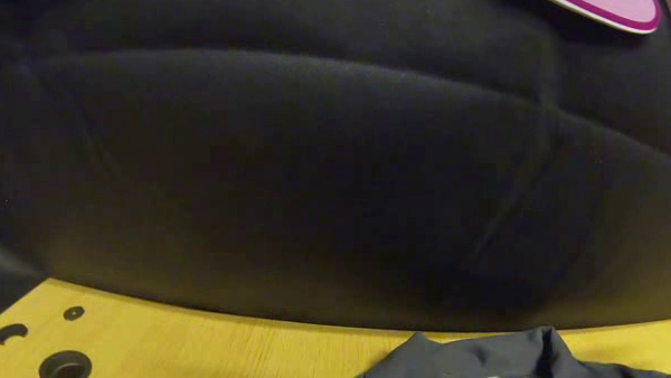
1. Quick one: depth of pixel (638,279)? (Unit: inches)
Estimated at 10.1 inches.
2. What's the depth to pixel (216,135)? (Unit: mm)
Maybe 207 millimetres.
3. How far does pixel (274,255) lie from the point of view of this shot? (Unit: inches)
It's 10.2 inches away.
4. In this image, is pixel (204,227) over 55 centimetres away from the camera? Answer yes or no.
no
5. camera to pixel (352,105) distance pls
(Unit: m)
I'd say 0.195 metres.
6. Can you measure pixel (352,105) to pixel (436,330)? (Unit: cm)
About 24.7 centimetres.
